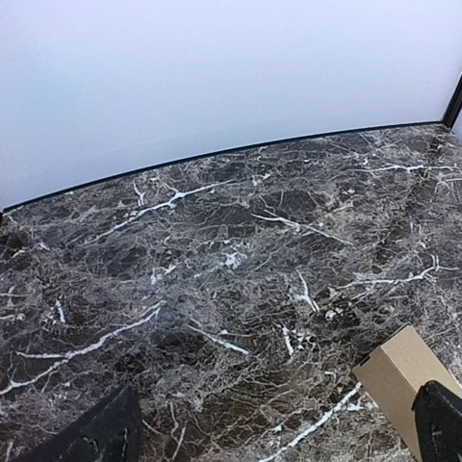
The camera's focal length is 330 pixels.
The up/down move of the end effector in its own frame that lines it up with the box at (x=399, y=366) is 6.3 inches down.
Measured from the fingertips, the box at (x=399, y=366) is 10.2 inches away.
